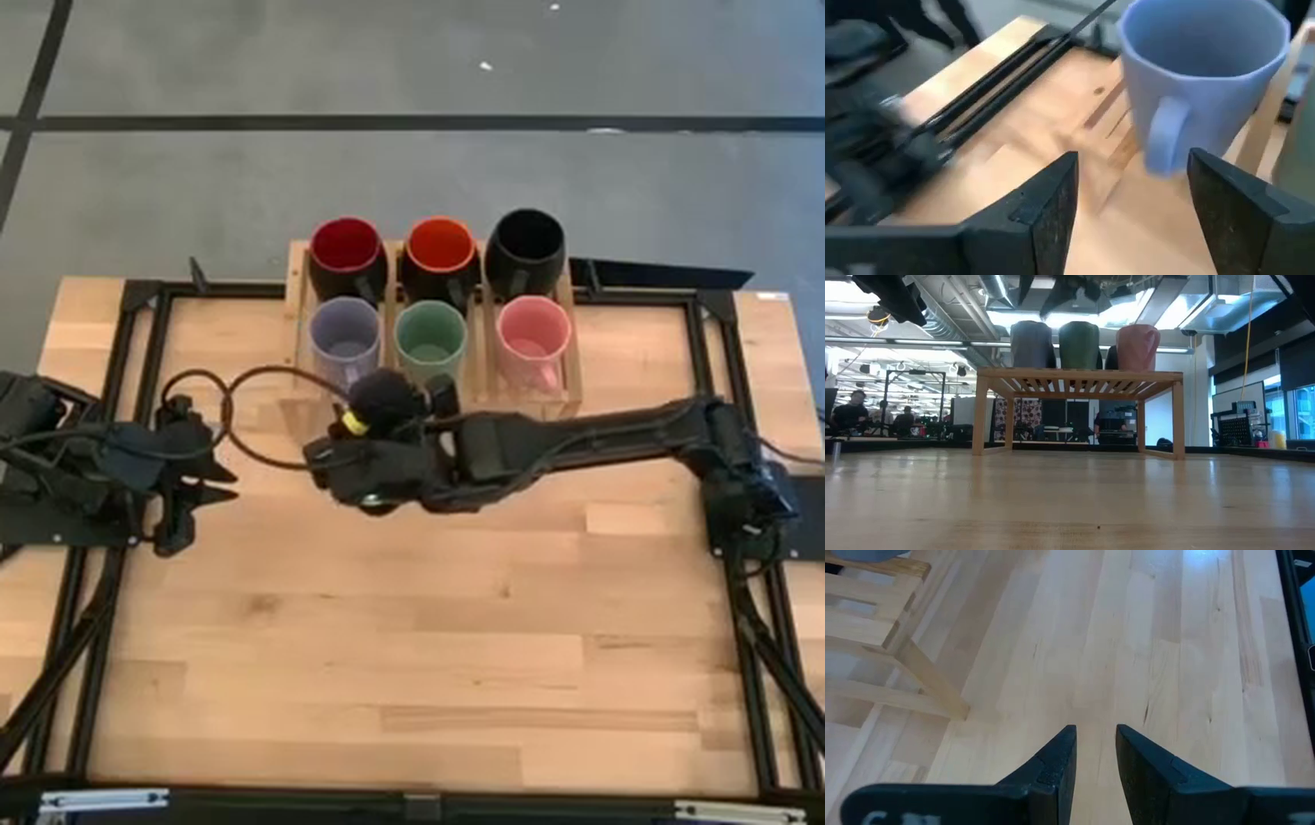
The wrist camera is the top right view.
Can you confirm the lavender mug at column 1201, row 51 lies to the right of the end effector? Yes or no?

Yes

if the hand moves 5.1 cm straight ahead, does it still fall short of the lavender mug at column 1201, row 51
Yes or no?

Yes

